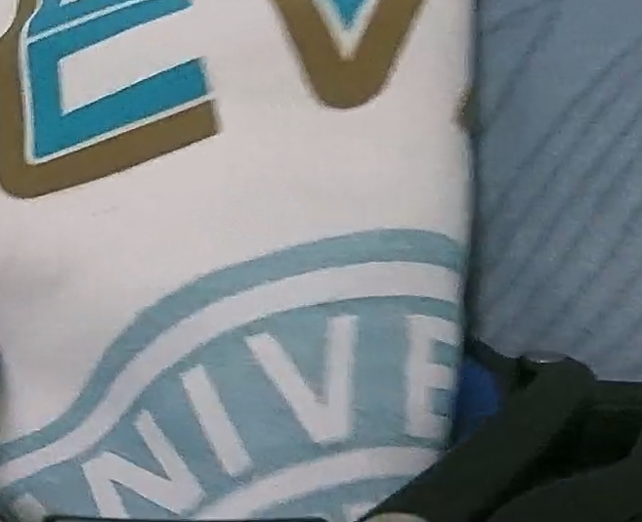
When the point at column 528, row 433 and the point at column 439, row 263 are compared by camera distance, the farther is the point at column 439, row 263.
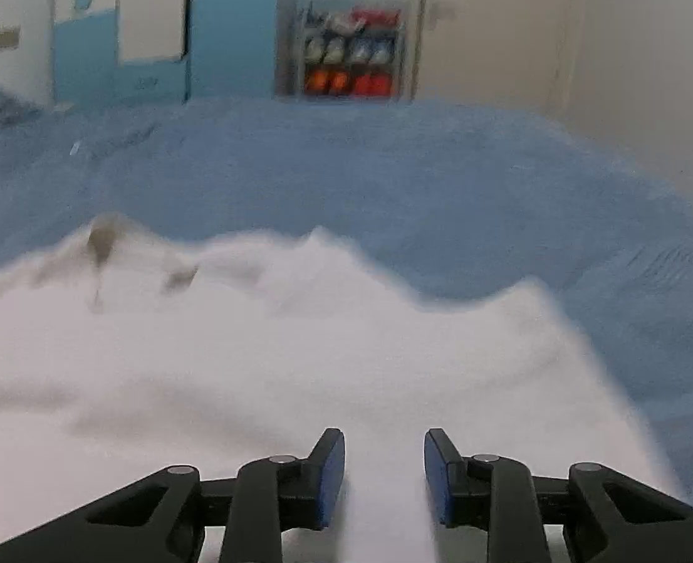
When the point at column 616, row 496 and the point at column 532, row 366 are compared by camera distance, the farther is the point at column 532, row 366.
